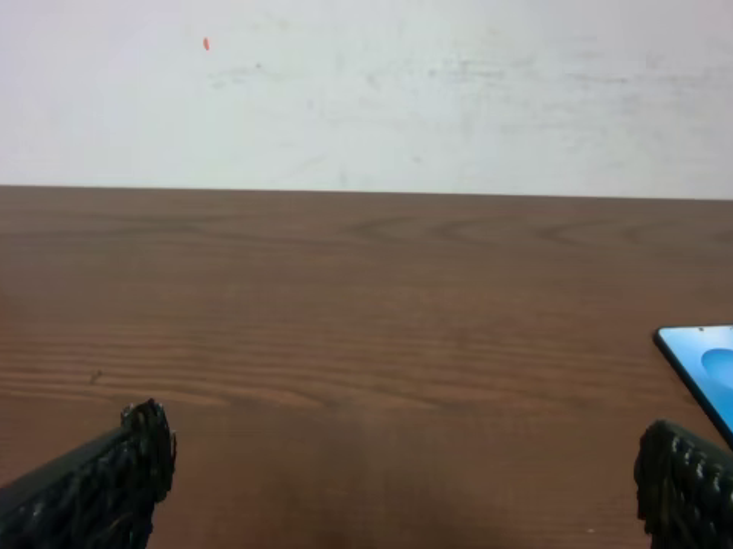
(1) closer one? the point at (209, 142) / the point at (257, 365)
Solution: the point at (257, 365)
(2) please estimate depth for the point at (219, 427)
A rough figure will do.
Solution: 311 mm
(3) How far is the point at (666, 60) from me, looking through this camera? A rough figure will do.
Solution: 512 mm
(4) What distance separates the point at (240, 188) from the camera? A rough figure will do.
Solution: 629 mm
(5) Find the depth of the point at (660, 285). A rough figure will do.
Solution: 429 mm
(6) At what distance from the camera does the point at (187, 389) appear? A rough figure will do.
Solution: 340 mm
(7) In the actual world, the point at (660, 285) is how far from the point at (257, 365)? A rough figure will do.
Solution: 355 mm
